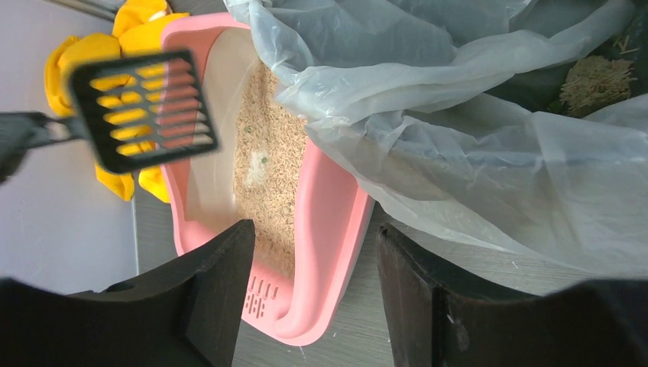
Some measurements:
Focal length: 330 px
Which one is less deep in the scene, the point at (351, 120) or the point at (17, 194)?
the point at (351, 120)
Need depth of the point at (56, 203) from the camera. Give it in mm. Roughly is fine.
approx. 685 mm
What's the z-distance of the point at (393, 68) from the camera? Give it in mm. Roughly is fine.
approx. 119 mm
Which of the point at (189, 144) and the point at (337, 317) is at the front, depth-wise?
the point at (189, 144)
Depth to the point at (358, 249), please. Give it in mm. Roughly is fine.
approx. 337 mm
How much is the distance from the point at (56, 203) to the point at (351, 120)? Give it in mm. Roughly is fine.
approx. 805 mm
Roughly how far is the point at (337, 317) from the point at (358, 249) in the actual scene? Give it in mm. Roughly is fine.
approx. 152 mm
